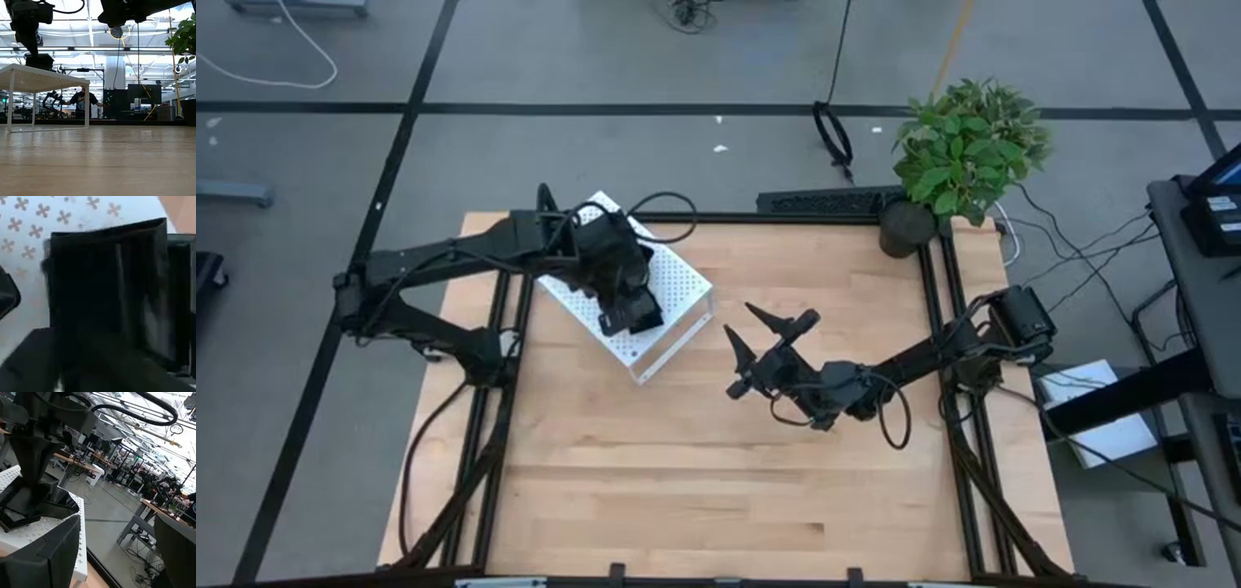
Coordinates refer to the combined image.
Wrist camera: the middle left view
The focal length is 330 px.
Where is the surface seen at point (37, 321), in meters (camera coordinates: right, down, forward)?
(-0.031, 0.014, 0.167)

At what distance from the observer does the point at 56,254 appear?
0.15 meters

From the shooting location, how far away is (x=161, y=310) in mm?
154

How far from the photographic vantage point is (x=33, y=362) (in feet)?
0.24

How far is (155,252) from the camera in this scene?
15.0 cm

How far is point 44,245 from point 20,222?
0.058 feet

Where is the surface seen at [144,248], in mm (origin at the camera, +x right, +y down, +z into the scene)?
(19, -20, 152)

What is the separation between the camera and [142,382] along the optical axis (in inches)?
2.72

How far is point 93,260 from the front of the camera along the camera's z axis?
14.9cm

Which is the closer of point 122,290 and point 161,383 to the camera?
point 161,383

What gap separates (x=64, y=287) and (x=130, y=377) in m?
0.08

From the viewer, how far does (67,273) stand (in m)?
0.15

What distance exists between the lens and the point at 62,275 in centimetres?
14.7

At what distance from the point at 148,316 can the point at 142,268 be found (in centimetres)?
2.1

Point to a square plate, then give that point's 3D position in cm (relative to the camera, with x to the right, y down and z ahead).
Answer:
(125,295), at (1.1, 0.1, 15.1)

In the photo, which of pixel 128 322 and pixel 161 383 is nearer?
pixel 161 383

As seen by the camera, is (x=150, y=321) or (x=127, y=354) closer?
(x=127, y=354)

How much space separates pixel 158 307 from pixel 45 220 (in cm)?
6.9
